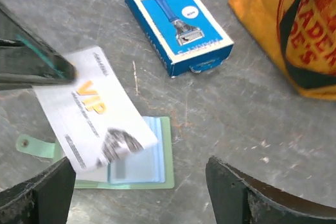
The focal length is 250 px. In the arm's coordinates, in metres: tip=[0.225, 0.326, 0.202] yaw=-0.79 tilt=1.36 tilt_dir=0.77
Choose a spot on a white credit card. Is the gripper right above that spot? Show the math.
White credit card: pixel (97, 115)
Spot straight below the gripper: (135, 214)
Offset right in the picture ≈ -0.028 m
Offset up in the picture ≈ 0.032 m
Picture right, in the arm's axes = (cos(yaw), sin(yaw)) = (cos(-0.79), sin(-0.79)) = (0.704, -0.710)
Picture up, in the arm's axes = (-sin(yaw), cos(yaw)) = (0.710, 0.704)
Move = offset right × picture right + offset up × picture up = -0.028 × (0.704, -0.710) + 0.032 × (0.710, 0.704) = (0.003, 0.042) m
Target = tip + move = (0.225, 0.326) + (0.003, 0.042) = (0.228, 0.368) m
Distance to move = √(0.003² + 0.042²) = 0.042 m
Lined up (within 0.02 m)? 0.042 ≥ 0.02, so no
